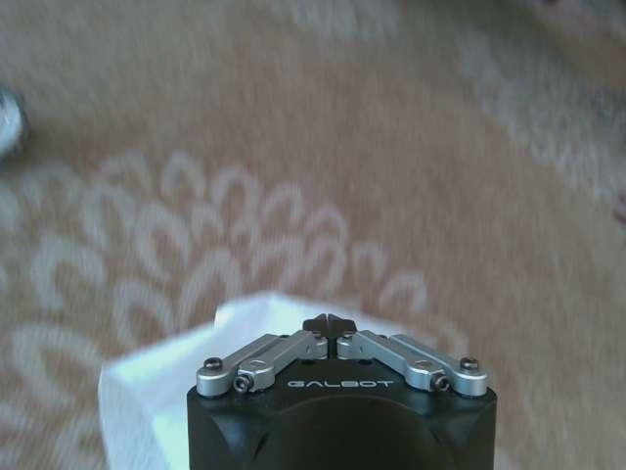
Prompt: What is the true 3D distance from the point at (394,149) to the white paper at (148,393)?
Response: 13.7 inches

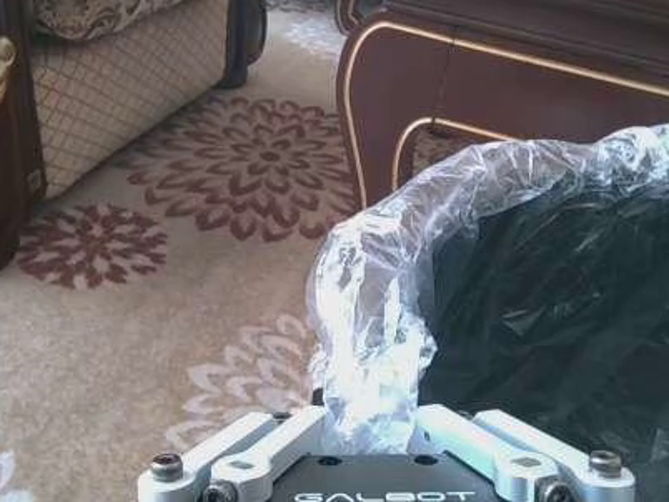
Prompt: What is the true 3D distance from the point at (22,113) to the point at (238,296)?
Response: 14.6 inches

